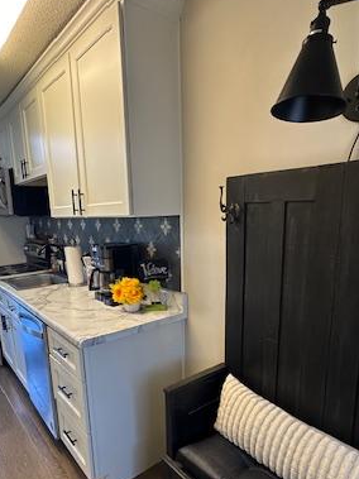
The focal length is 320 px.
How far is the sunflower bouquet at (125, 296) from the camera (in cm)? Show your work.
Endpoints: (127, 276), (127, 312)
True size ≈ 19.9 cm
Apparent size = 312 - 276 = 36 px
Distance = focal length · true size / apparent size = 320 · 19.9 / 36 = 176.9 cm
